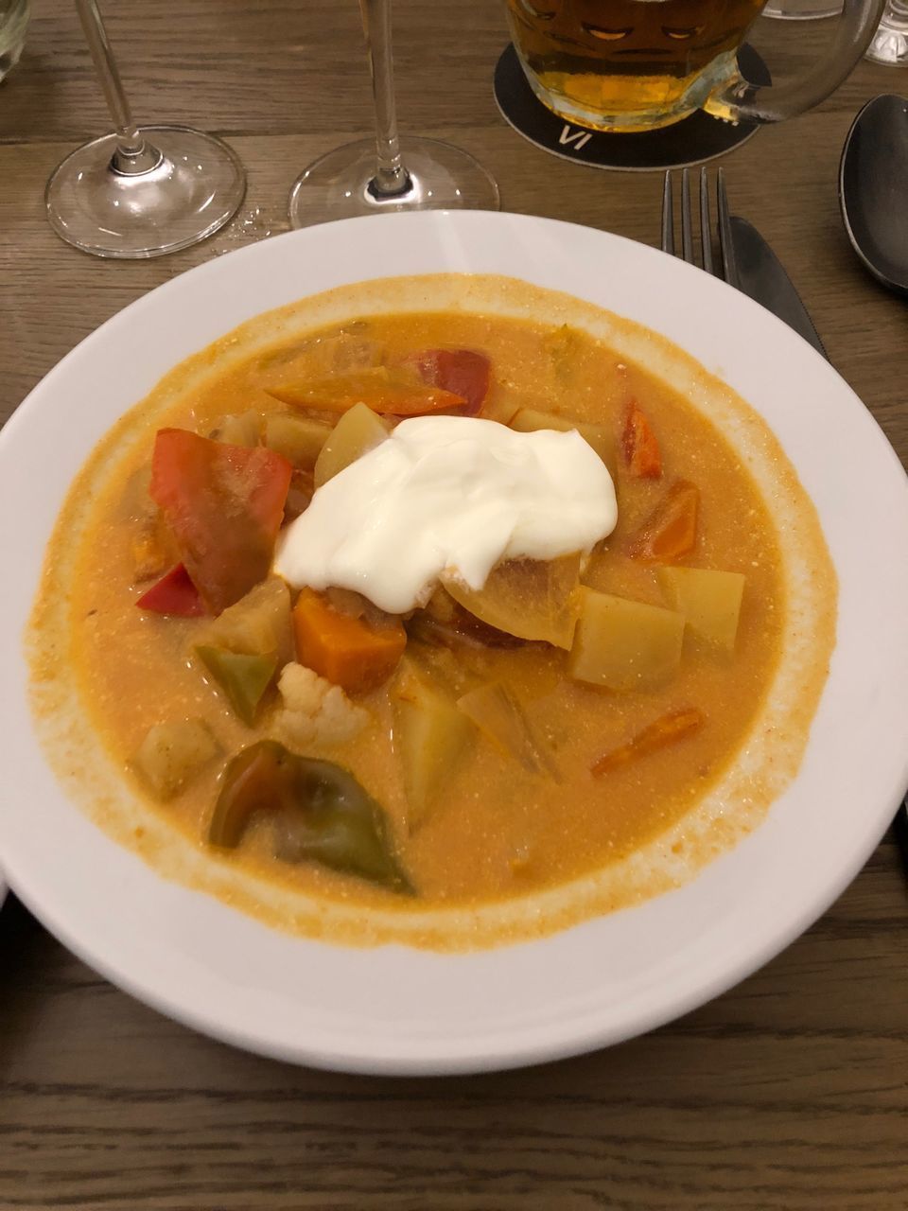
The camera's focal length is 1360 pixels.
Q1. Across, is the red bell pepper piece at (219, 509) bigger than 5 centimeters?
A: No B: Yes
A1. A

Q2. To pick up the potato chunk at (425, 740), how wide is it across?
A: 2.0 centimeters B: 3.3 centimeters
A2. A

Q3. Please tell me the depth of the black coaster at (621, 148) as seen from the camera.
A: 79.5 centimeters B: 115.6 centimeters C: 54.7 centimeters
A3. C

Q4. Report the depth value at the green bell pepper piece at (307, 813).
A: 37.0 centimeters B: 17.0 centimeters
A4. A

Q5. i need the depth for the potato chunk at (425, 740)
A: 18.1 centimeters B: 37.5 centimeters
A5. B

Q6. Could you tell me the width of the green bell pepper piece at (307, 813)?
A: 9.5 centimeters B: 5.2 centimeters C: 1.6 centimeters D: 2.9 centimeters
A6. D

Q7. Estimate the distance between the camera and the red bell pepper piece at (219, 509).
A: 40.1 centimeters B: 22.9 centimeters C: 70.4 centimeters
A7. A

